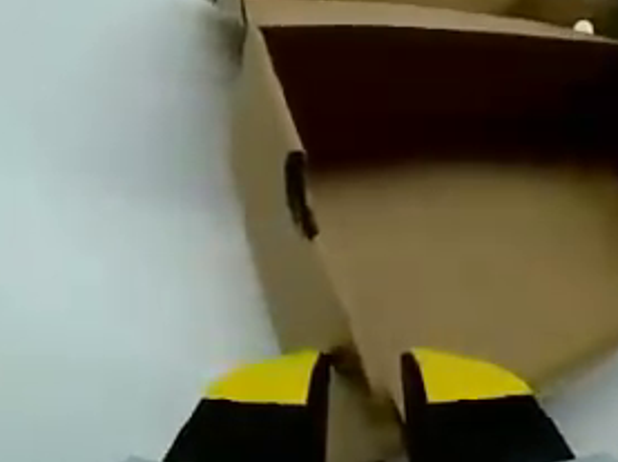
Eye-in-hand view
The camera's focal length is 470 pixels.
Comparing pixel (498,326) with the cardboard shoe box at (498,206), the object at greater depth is the cardboard shoe box at (498,206).
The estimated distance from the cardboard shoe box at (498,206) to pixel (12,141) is 27.0 cm.
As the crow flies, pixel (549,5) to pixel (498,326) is 29.0 cm.
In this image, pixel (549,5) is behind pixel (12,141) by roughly 11.3 cm.
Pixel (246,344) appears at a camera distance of 19.5 cm.
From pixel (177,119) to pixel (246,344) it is 12.8 cm.
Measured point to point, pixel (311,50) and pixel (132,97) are 12.4 cm apart.
